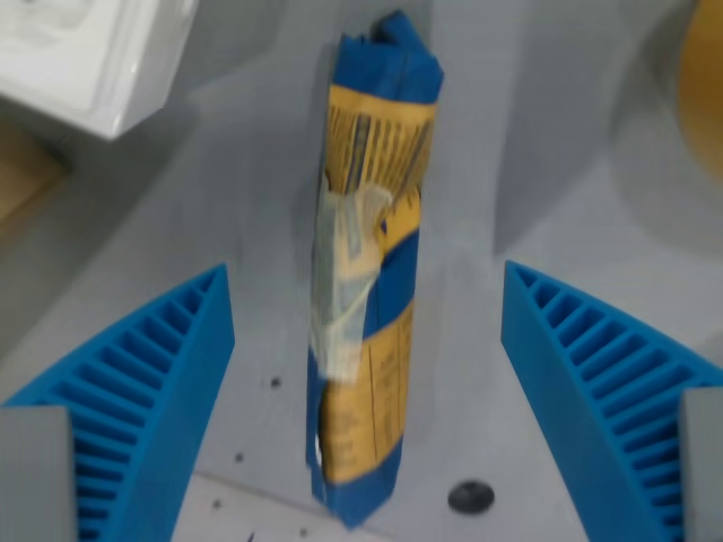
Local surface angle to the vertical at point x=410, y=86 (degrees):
87°
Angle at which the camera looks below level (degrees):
65°
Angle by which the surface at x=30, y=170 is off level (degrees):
87°
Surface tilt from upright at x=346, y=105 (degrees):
30°
